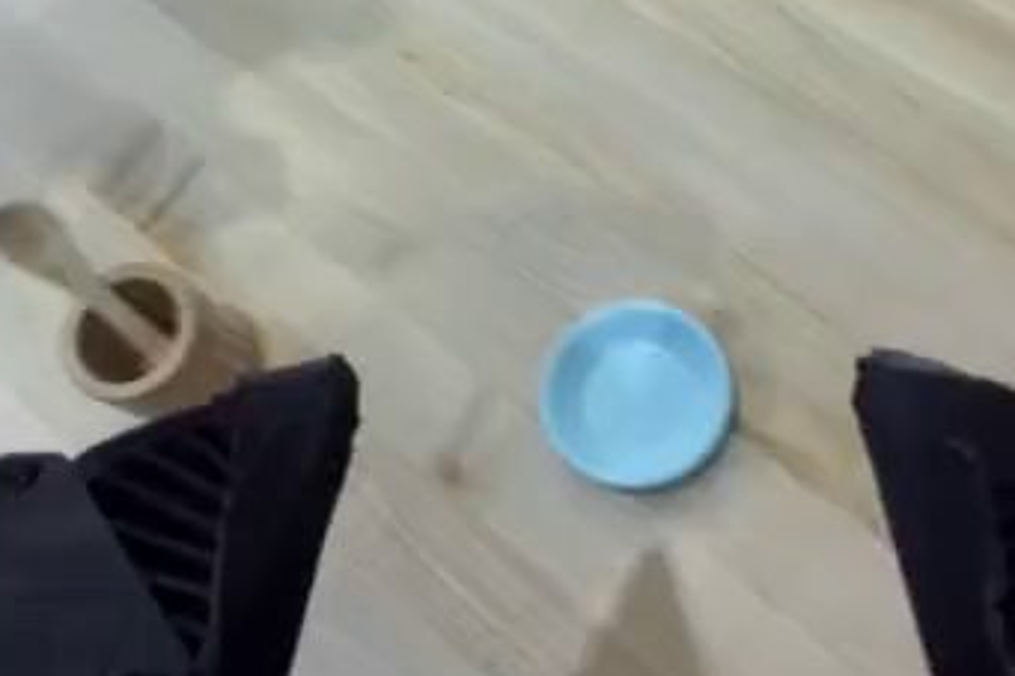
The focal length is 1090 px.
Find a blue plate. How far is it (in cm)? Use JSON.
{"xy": [635, 394], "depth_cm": 45.3}
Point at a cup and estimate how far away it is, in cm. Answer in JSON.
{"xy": [135, 335], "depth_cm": 45.4}
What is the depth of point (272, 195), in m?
0.515
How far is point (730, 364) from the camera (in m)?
0.456
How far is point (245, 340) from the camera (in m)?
0.476
